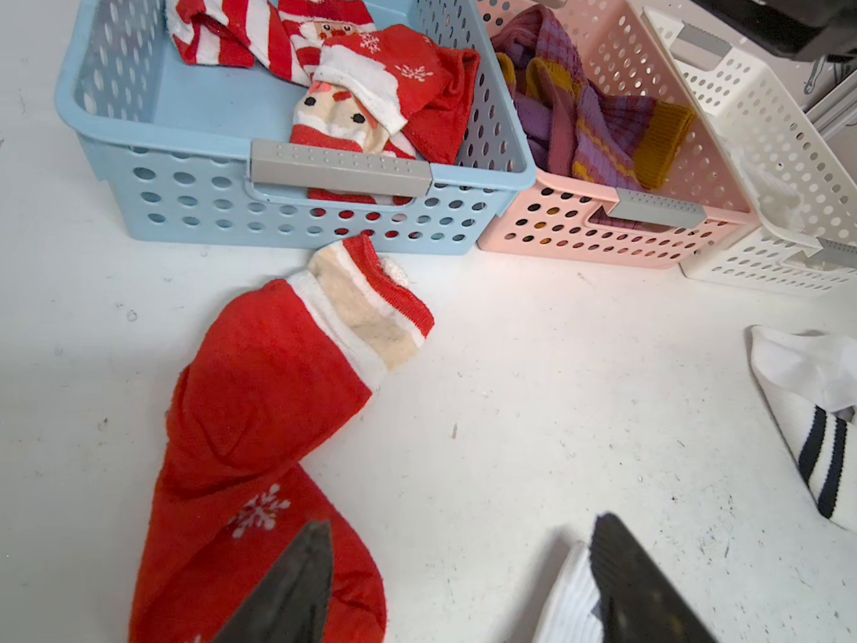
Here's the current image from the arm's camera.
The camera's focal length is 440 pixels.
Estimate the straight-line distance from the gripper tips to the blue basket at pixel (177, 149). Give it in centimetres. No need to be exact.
It's 16 cm.
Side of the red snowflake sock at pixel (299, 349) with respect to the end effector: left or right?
That's left.
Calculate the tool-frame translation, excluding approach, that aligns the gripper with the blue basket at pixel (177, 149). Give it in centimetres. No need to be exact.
In the end effector's frame, pointing the fingers straight at the blue basket at pixel (177, 149) calls for a shift of 11 cm to the left and 5 cm up.
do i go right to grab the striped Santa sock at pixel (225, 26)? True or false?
false
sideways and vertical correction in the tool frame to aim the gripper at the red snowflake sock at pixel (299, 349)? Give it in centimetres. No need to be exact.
It's 8 cm to the left and 4 cm down.
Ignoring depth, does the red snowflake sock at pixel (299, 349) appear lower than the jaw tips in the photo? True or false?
False.
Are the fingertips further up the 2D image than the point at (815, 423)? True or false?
False.
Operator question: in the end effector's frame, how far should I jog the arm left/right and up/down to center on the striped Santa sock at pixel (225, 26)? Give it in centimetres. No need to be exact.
The sideways and vertical offset from the gripper's axis to the striped Santa sock at pixel (225, 26) is 15 cm to the left and 10 cm up.
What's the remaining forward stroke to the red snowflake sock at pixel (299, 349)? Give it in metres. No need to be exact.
0.12 m along the approach axis.
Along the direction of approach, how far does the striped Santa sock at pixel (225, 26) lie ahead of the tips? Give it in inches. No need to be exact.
Roughly 10 in.
